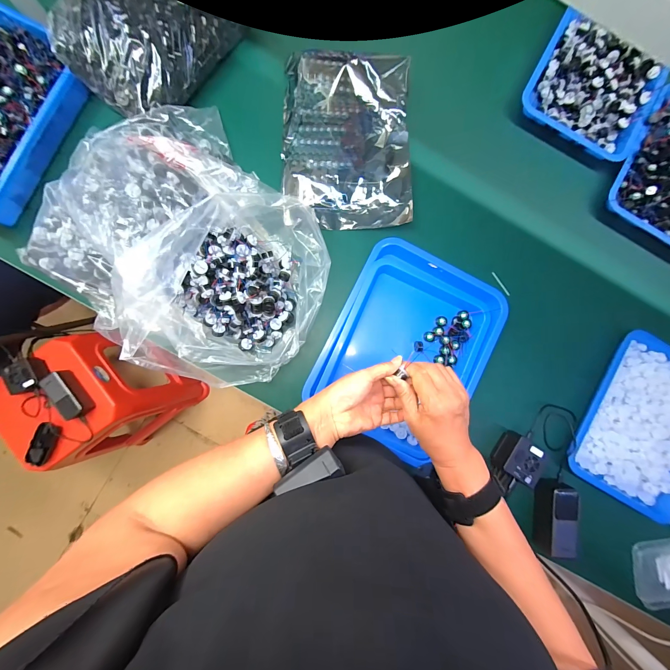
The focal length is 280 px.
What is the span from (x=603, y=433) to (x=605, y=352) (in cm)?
17.8

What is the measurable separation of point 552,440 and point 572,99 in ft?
2.347

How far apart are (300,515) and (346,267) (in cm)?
50.2

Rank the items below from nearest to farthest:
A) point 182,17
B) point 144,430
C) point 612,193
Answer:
point 182,17
point 612,193
point 144,430

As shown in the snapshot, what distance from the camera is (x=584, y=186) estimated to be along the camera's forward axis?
0.606 meters

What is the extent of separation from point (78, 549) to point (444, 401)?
356 mm

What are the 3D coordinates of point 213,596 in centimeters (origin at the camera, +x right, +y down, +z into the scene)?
(-6.8, 14.7, 15.9)

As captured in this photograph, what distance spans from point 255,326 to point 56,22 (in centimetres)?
61.8

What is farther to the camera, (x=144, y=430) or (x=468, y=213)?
(x=144, y=430)

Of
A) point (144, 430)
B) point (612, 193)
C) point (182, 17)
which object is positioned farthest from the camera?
point (144, 430)

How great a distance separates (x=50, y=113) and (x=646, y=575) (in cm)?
148.1

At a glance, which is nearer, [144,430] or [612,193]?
[612,193]

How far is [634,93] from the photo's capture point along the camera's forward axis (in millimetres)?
581

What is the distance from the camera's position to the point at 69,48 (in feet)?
1.590

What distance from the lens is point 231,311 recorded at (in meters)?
0.498

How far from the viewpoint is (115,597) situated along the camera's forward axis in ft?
0.537

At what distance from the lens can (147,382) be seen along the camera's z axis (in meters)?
1.260

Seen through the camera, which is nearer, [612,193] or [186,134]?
[186,134]

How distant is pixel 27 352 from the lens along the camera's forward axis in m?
0.814

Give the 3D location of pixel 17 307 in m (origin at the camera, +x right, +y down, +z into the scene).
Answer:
(-0.972, -0.085, 0.862)

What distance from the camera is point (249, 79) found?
63.7cm

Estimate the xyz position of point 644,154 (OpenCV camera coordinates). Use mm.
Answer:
(632, -368, 576)

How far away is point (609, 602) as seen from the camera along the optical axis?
2.348 ft
